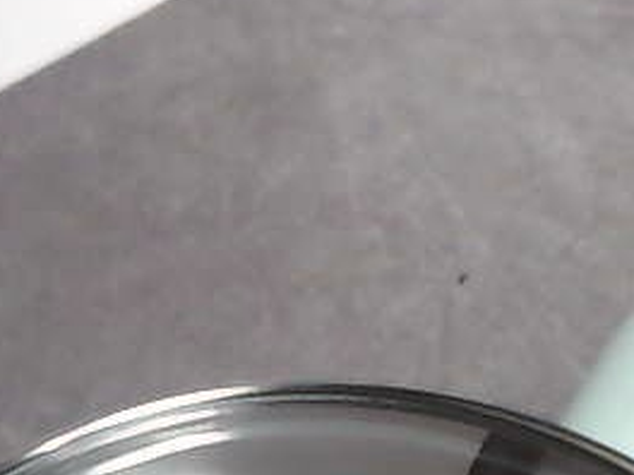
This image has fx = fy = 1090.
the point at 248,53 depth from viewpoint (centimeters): 62.7
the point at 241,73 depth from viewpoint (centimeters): 60.8
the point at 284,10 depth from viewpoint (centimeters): 67.4
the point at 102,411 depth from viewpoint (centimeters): 39.4
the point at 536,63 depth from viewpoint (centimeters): 61.4
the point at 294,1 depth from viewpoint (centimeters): 68.4
